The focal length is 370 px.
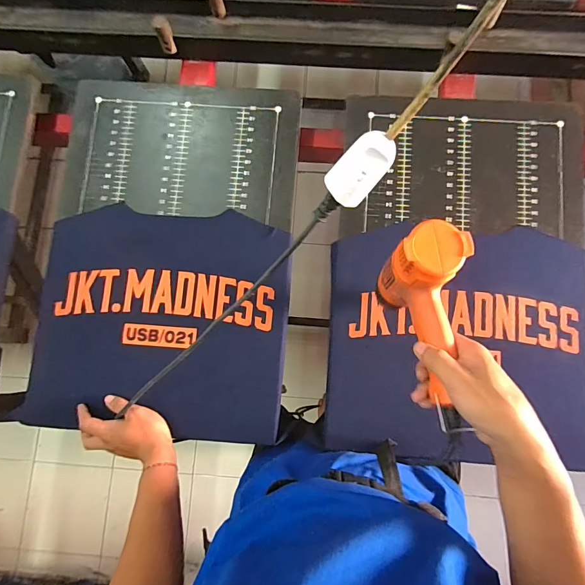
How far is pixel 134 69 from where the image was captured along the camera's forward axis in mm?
1591

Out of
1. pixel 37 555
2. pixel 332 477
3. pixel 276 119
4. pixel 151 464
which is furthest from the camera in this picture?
pixel 37 555

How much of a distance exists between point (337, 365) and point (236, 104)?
0.493m

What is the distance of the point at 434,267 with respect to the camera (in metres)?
0.355

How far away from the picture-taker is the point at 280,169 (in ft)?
2.091

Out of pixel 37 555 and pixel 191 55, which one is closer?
pixel 191 55

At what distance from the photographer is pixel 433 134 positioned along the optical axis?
2.031 ft

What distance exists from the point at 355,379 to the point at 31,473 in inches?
63.48

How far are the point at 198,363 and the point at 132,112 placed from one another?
1.519 feet

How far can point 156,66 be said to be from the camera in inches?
67.54

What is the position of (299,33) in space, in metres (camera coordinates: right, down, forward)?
(0.014, -0.469, 0.681)

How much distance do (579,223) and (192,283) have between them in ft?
2.124

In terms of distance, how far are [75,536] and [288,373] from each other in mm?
1091

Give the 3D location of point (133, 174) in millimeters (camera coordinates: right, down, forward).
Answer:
(-277, -206, 660)

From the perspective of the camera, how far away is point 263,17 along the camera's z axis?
0.685 m

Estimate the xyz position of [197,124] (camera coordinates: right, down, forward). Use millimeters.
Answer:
(-166, -296, 663)

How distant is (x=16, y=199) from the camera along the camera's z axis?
679 millimetres

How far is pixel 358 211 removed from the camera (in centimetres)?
61.7

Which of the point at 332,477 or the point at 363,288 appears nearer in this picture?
the point at 332,477

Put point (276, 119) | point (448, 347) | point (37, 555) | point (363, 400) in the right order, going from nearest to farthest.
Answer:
1. point (448, 347)
2. point (363, 400)
3. point (276, 119)
4. point (37, 555)

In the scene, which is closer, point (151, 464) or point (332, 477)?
point (332, 477)

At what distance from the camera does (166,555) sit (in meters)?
0.442

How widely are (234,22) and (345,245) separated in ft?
1.514
